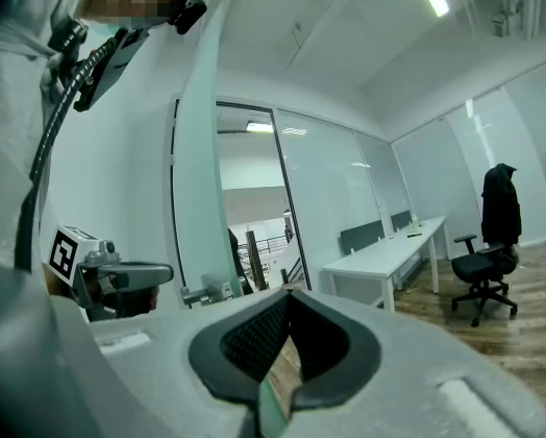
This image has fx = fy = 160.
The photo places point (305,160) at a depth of 138 cm.
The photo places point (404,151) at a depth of 205 cm.
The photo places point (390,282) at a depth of 74 cm.
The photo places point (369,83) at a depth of 216 cm.
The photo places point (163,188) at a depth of 88 cm.
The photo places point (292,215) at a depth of 126 cm.
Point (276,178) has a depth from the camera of 323 cm.
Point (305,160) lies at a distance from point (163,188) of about 117 cm.
